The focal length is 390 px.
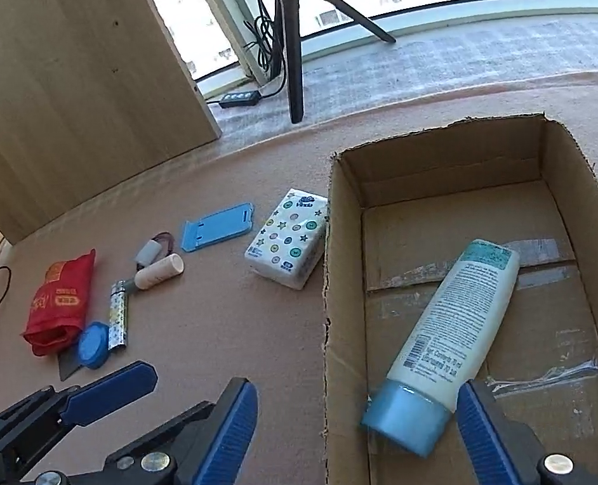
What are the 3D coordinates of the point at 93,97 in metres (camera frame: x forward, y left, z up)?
(0.456, 0.285, 0.202)

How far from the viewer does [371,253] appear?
0.289 m

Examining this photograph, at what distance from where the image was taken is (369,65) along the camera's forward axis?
0.469 metres

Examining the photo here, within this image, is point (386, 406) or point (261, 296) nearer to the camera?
point (386, 406)

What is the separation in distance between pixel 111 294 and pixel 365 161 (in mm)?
297

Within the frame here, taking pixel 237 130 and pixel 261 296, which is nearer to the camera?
pixel 261 296

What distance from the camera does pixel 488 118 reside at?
0.788ft

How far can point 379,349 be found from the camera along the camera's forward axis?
24.6 centimetres

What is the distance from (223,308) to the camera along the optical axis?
32.5cm

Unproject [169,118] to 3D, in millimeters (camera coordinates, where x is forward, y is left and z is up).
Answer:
(478, 172, 164)

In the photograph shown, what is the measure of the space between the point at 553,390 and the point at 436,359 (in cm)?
7.8

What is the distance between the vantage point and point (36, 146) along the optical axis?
0.509 m

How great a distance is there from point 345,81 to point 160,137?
253 mm

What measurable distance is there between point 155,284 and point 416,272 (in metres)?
0.252

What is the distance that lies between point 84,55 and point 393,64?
0.401 m

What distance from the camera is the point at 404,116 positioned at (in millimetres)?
375

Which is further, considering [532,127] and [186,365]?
[186,365]

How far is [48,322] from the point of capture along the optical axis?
1.240 feet

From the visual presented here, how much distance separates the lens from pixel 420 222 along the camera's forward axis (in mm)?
288

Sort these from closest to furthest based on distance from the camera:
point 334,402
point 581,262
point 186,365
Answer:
point 334,402, point 581,262, point 186,365

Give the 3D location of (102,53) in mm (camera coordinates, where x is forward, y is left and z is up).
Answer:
(413, 256, 244)

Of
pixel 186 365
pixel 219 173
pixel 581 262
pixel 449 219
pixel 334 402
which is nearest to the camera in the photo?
pixel 334 402

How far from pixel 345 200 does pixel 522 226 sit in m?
0.132
